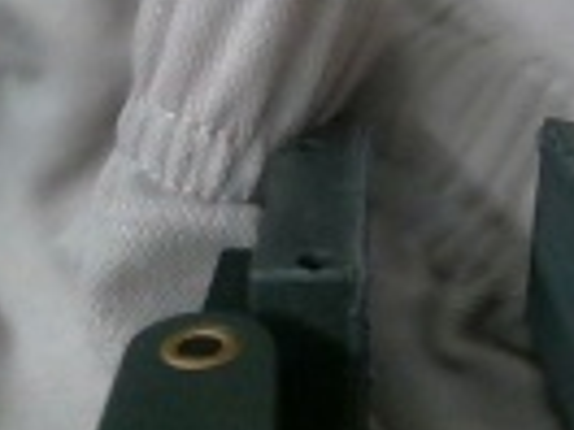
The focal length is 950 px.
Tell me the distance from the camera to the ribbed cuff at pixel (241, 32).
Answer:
114 mm
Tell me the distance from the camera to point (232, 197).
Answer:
118 mm
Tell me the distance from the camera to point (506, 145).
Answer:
139 mm
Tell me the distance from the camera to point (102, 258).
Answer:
118 mm
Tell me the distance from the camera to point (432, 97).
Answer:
147 mm
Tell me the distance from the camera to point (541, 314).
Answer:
99 mm
